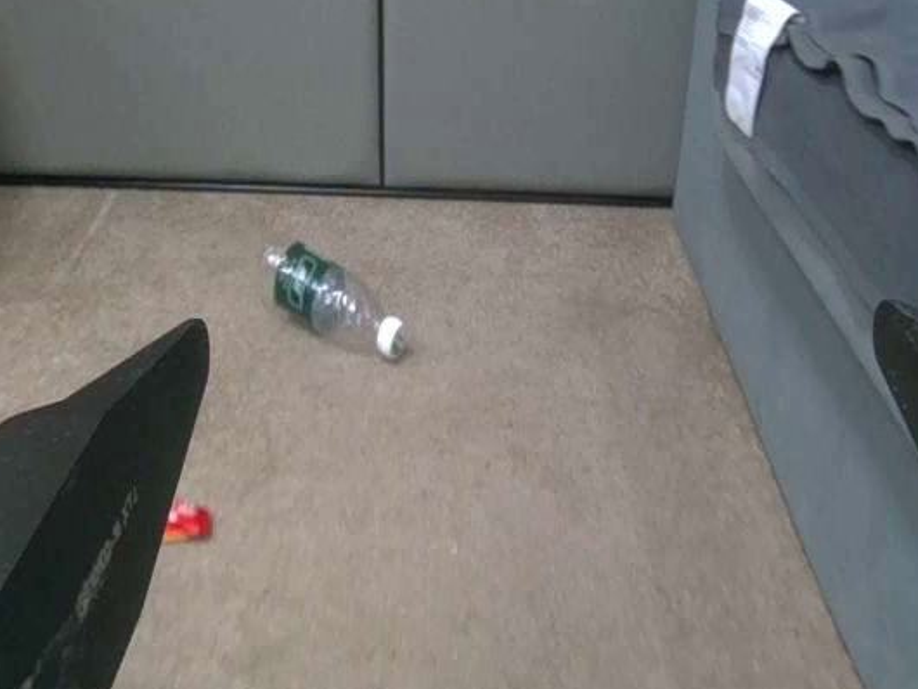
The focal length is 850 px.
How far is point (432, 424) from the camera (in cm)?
81.5
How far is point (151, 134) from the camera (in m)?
1.084
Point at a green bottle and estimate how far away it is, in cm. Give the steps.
Position in the image: (335, 300)
Edges: (265, 258), (405, 352)
Size in pixels = √((405 - 265)² + (352 - 258)²) = 169 px
Physical size ≈ 18.1 cm
Distance = focal length × physical size / size in pixels = 850 × 18.1 / 169 = 91.0 cm
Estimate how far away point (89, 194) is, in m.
1.121
